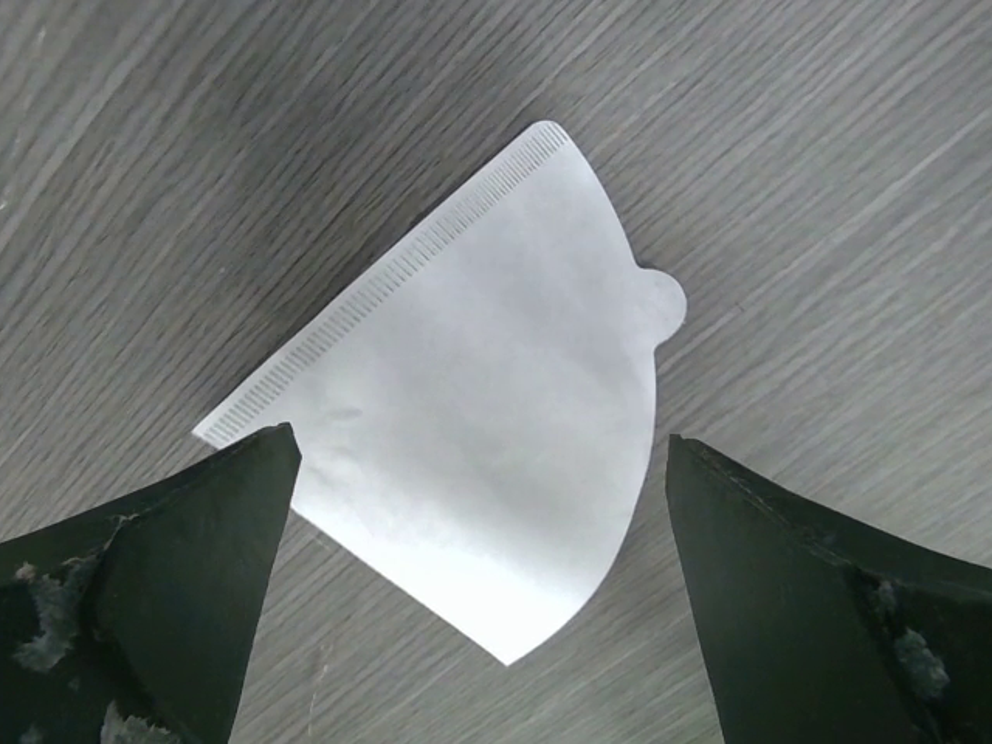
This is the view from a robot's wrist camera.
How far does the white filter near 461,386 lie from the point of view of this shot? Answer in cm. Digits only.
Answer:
17.0
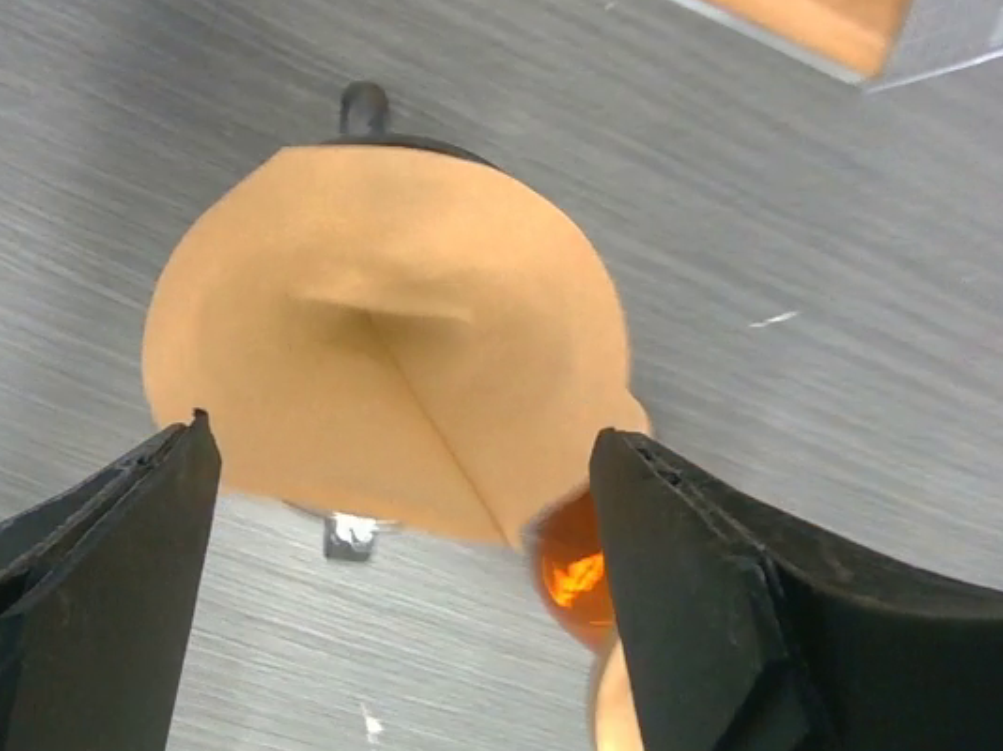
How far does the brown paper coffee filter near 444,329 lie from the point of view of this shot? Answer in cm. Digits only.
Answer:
22.7
